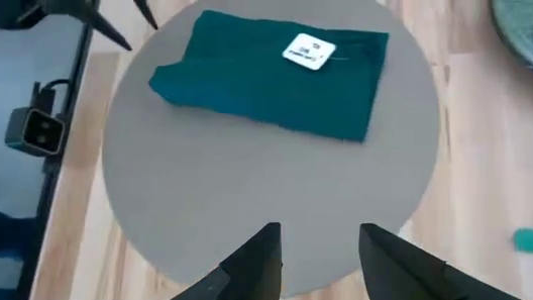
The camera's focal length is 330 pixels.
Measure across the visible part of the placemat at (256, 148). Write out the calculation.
Physical span: about 37.4 cm
Edge pixels: (103, 148), (437, 148)
Span in the image = 437 - 103 = 334 px
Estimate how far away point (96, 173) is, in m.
0.384
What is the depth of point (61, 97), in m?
0.420
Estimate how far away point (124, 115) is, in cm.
39.7
